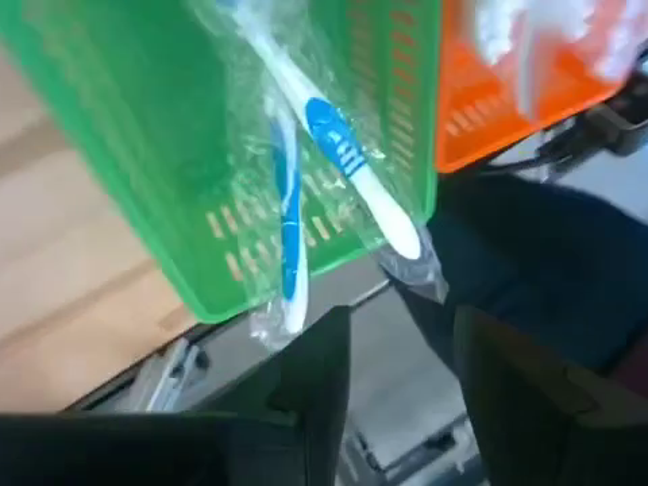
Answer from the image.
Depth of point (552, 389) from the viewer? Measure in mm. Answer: 61 mm
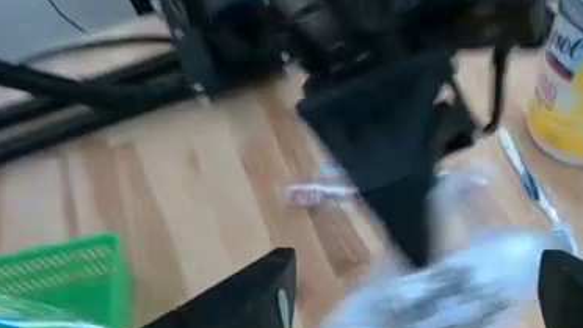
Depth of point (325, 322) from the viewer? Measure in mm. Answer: 445 mm
